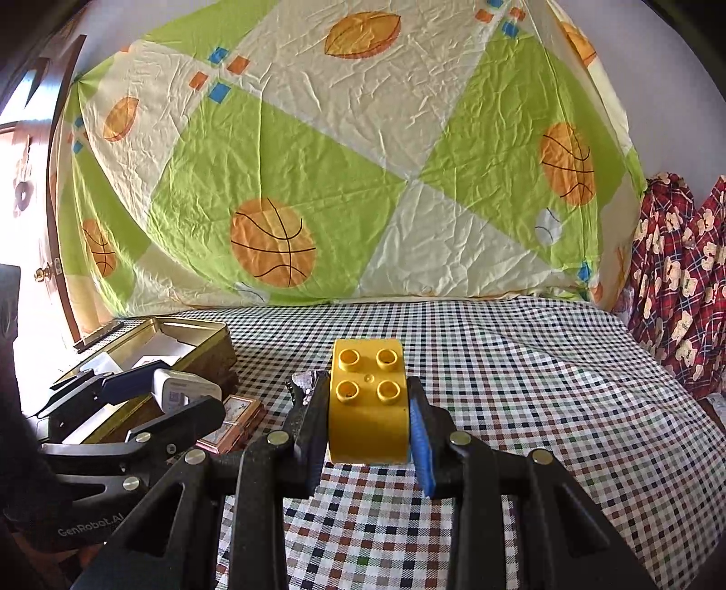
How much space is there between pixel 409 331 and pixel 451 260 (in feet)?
0.487

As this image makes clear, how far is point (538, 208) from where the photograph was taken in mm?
390

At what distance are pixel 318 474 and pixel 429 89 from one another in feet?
1.637

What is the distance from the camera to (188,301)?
52.1cm

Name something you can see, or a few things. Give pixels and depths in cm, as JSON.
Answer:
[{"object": "rigid yellow toy brick", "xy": [366, 402], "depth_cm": 10.2}]

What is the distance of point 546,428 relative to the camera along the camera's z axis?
0.192 meters

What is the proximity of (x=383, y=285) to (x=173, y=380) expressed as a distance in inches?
14.91

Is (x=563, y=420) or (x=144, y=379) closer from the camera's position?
(x=144, y=379)

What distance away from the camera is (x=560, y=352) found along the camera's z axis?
29.4 cm

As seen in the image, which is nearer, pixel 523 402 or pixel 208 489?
pixel 208 489

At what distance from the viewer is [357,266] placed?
0.450 meters

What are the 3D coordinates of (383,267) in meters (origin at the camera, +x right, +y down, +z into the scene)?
(0.028, -0.074, 0.450)

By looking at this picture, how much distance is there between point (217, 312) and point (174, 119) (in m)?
0.419

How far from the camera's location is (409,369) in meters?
0.303

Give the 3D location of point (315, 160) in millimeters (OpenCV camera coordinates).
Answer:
(-80, -239, 388)

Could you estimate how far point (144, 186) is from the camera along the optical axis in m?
0.392

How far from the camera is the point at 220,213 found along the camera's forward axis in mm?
421

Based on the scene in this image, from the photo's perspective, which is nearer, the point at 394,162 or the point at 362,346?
the point at 362,346
